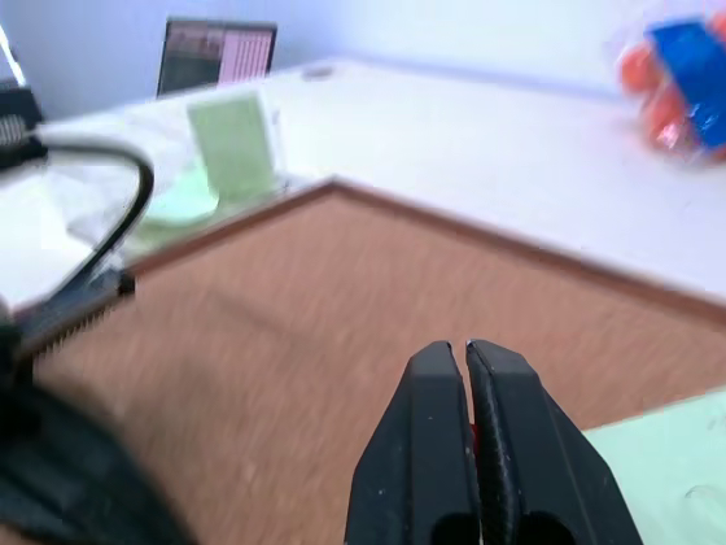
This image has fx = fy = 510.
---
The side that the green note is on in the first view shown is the left.
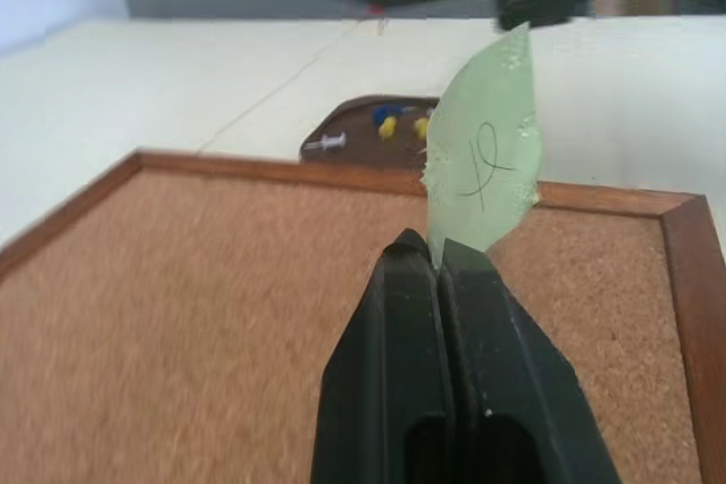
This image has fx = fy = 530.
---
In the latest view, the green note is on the right.
